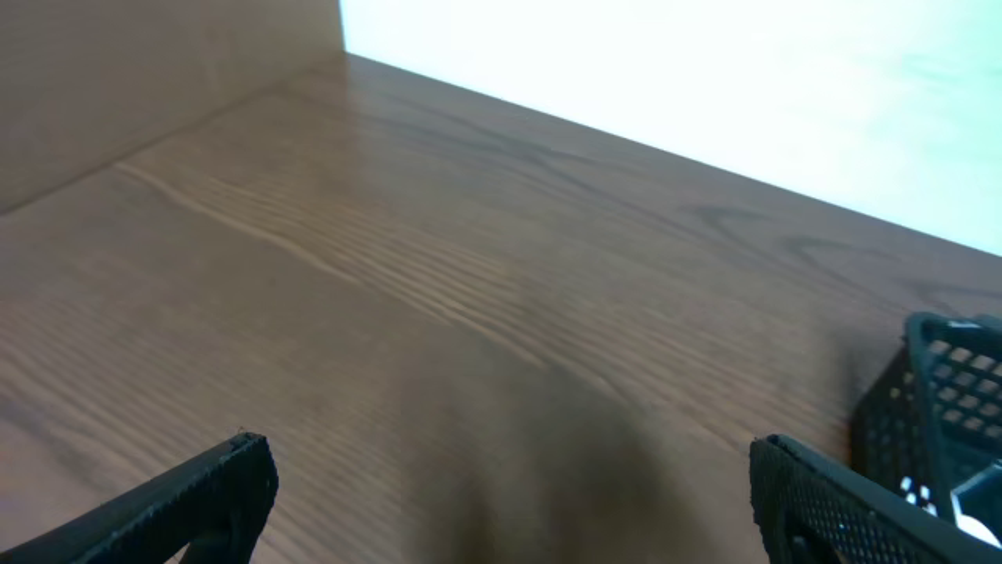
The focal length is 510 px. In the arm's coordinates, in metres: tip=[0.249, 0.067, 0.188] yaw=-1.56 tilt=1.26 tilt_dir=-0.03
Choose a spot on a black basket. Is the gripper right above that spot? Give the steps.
Black basket: at (927, 417)
Where the gripper would land: below the picture
Gap right in the picture ≈ 0.237 m
Gap up in the picture ≈ 0.095 m
Picture right, in the arm's axes = (cos(yaw), sin(yaw)) = (cos(-1.56), sin(-1.56)) = (0.011, -1.000)
Picture up, in the arm's axes = (-sin(yaw), cos(yaw)) = (1.000, 0.011)
Move = gap right × picture right + gap up × picture up = 0.237 × (0.011, -1.000) + 0.095 × (1.000, 0.011) = (0.098, -0.236) m
New position = tip + move = (0.249, 0.067) + (0.098, -0.236) = (0.347, -0.169) m
Distance to move = √(0.098² + (-0.236)²) = 0.256 m
Lined up (within 0.02 m)? 0.256 ≥ 0.02, so no
